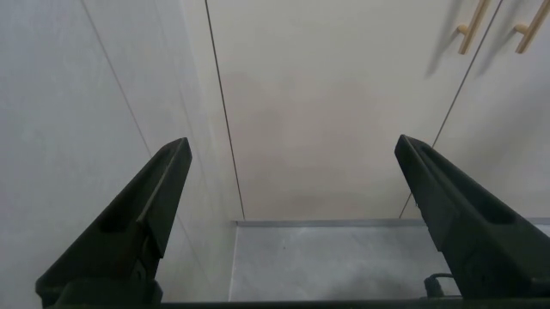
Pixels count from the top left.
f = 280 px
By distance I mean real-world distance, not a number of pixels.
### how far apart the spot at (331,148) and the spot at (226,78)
Roughly 9.7 inches.

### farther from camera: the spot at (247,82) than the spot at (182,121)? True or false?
True.

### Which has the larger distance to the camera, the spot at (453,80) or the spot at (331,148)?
The spot at (331,148).

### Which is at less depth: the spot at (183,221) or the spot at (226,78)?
The spot at (183,221).

